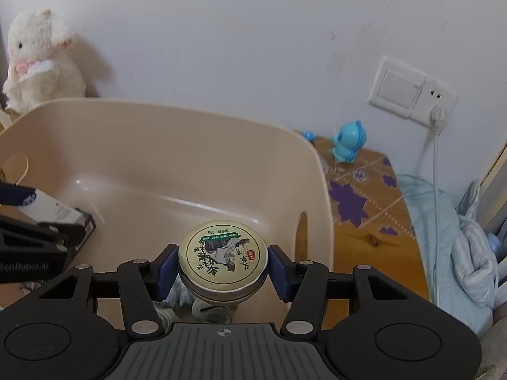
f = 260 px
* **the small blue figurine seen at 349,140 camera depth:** 0.362 meters.
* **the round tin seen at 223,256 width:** 0.044 meters.
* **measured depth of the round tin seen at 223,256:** 0.129 meters.
